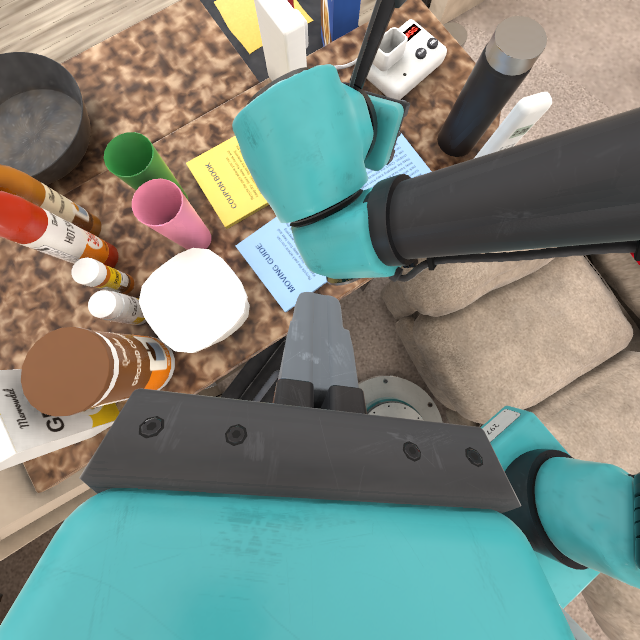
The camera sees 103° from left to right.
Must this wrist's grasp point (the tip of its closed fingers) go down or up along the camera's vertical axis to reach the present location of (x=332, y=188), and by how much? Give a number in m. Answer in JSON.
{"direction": "up", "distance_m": 0.093}

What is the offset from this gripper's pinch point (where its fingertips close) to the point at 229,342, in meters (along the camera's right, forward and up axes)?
(-0.162, 0.335, -0.040)

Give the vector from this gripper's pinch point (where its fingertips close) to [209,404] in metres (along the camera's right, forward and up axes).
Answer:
(-0.022, -0.070, -0.019)

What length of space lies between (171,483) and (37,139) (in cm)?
82.3

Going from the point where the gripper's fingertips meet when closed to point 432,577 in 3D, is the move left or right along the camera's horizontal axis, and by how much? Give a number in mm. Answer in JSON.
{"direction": "right", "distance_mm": 25}

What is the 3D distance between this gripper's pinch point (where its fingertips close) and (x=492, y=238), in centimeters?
10.8

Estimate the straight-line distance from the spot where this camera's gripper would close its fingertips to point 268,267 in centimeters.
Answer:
36.9

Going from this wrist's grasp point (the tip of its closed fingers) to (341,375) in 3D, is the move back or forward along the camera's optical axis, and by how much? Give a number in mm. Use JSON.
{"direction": "back", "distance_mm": 46}

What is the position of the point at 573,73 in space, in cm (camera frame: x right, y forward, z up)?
(155.7, 156.2, 151.4)

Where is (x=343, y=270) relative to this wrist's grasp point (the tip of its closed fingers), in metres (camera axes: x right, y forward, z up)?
(0.023, 0.074, 0.041)

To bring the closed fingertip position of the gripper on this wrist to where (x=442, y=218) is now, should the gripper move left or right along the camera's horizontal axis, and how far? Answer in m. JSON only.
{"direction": "right", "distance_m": 0.074}

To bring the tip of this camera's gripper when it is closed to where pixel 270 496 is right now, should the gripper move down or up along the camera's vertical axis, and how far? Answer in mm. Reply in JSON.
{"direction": "down", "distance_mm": 35}

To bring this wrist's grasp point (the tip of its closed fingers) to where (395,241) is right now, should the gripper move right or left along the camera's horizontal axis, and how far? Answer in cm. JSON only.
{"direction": "right", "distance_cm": 5.5}

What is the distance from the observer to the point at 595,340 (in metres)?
0.869

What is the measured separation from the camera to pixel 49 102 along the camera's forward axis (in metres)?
0.528

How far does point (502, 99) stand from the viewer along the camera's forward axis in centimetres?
39.8

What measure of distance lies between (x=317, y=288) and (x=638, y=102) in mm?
2530

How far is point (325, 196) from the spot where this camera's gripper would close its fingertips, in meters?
0.100

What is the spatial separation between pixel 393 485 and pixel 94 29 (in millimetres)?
2850

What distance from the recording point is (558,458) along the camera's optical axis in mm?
465
